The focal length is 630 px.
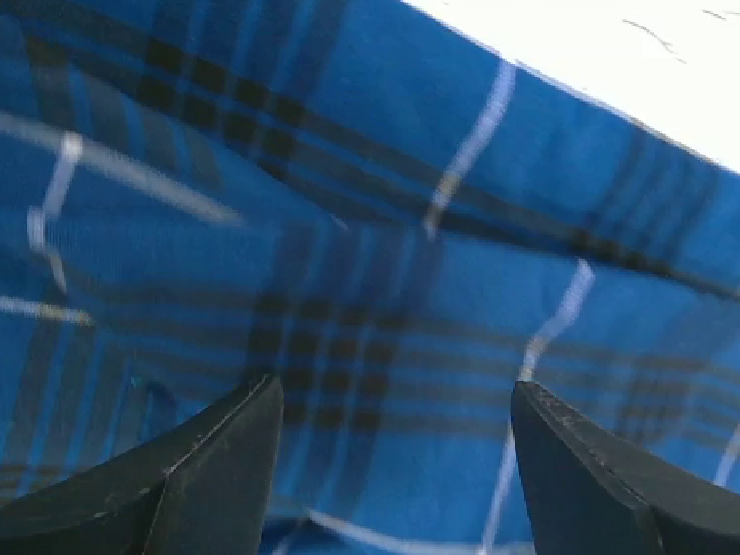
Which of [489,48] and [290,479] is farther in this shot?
[290,479]

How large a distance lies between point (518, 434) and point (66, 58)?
0.134m

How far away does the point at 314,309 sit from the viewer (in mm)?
177

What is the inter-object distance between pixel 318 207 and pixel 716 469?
0.195 meters

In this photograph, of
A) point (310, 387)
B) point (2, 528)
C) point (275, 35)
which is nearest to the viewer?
point (2, 528)

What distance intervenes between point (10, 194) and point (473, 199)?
0.118 metres

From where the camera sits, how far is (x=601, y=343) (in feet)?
0.680

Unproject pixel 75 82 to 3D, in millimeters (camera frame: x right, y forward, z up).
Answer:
(-67, 149, 44)

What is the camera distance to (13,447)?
0.552 ft

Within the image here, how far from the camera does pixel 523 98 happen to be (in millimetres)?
174

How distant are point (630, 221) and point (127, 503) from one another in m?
0.169

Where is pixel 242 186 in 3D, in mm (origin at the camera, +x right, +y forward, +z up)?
(-32, 163, 23)

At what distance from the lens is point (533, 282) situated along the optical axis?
0.624 ft

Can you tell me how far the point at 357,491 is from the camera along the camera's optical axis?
0.198 metres

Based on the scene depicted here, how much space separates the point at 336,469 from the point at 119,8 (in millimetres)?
138

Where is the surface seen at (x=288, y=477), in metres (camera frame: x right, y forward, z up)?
(-0.025, 0.194, -0.063)

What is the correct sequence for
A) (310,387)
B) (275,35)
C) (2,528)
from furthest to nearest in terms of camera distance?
(310,387)
(275,35)
(2,528)

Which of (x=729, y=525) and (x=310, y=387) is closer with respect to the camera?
(x=729, y=525)

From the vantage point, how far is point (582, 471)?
0.090m

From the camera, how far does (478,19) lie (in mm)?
170

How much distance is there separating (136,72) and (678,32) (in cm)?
15.2

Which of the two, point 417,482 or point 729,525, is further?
point 417,482

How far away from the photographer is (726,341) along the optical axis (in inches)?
8.83
